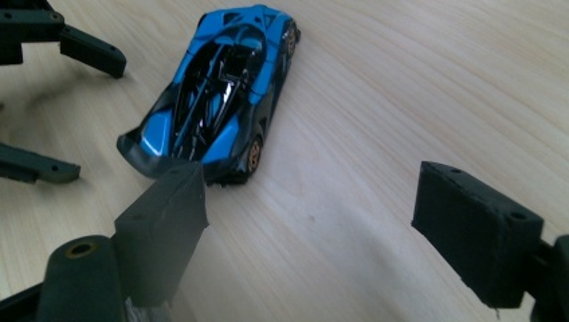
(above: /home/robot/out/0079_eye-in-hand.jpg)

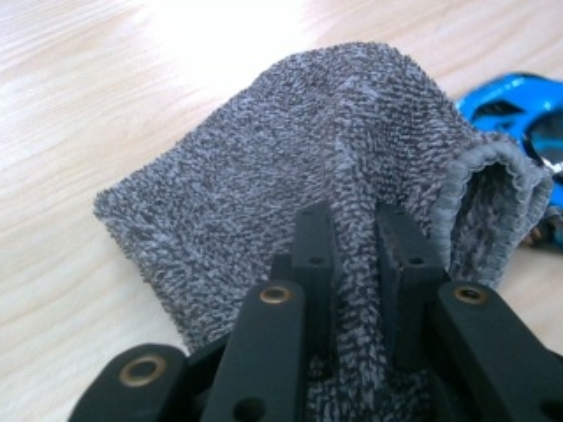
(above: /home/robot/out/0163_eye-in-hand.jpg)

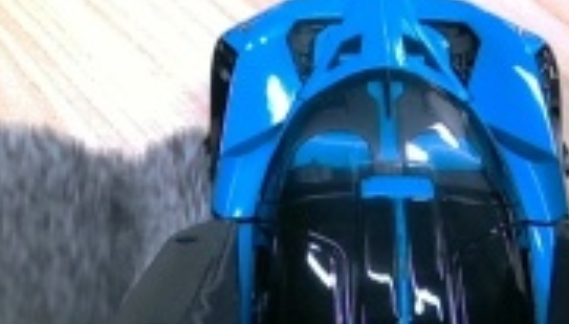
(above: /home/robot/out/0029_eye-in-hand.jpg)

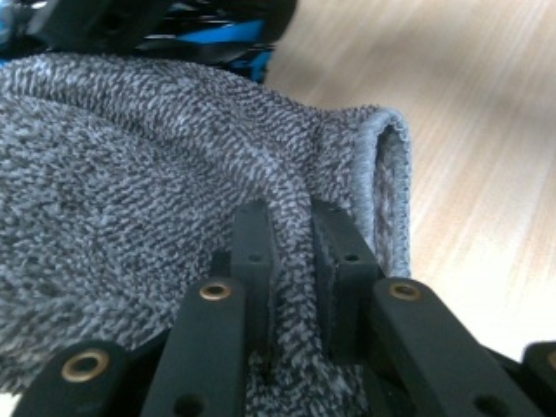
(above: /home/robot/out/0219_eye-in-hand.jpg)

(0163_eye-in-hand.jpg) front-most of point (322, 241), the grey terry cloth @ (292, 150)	point (322, 241)
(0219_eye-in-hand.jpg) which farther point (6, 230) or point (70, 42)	point (70, 42)
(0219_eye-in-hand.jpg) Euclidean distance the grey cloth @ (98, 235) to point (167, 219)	1.7 cm
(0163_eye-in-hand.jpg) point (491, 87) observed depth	14.6 cm
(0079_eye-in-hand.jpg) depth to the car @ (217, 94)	16.2 cm
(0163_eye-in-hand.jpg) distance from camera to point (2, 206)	16.2 cm
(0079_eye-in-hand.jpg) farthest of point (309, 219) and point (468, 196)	point (309, 219)
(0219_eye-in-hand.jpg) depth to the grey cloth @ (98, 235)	8.5 cm
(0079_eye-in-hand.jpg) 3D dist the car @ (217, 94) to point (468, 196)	13.0 cm
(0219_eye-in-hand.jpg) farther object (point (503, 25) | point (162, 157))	point (503, 25)
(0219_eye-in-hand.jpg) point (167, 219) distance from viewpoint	9.2 cm
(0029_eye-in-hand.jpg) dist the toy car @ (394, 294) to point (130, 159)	8.1 cm
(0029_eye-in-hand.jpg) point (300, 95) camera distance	12.8 cm
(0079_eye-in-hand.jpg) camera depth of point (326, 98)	18.7 cm
